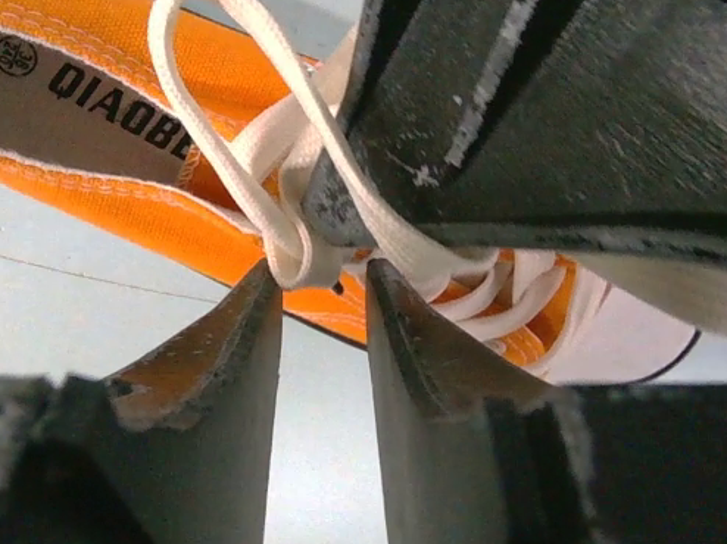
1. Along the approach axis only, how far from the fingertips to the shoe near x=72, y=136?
4.4 cm.
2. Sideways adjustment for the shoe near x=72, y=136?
Left by 6.9 cm.
